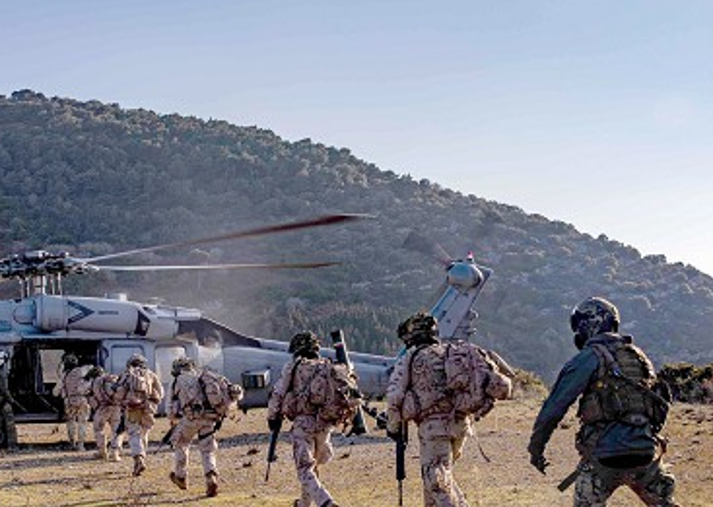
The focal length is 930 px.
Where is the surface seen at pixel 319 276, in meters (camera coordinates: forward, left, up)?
(72.28, 2.91, -1.83)

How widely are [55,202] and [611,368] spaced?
7677cm

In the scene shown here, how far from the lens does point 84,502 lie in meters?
10.6

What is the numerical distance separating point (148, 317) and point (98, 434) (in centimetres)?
348

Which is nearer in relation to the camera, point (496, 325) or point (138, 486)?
point (138, 486)

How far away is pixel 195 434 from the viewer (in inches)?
447

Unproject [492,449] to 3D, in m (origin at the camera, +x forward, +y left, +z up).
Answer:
(16.11, -2.30, -3.35)

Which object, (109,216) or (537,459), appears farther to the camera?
(109,216)

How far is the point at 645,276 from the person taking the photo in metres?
82.5

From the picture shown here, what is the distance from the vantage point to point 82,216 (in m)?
76.0

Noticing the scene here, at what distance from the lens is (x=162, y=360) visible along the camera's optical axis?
1836 cm

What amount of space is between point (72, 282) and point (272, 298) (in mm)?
14359

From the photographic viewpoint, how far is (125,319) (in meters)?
17.6

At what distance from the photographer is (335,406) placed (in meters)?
9.24

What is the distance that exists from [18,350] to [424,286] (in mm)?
53524

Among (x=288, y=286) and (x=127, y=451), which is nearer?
(x=127, y=451)

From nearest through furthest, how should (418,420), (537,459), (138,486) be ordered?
(537,459) < (418,420) < (138,486)

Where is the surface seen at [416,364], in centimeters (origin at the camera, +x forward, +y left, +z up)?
(757, -48, -90)

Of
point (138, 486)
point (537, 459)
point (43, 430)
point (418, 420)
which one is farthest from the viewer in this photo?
point (43, 430)

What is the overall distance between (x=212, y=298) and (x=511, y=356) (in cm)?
2221

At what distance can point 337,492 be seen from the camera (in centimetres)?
1177

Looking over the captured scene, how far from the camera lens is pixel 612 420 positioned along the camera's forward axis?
5.89 meters

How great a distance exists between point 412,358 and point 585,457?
198 cm
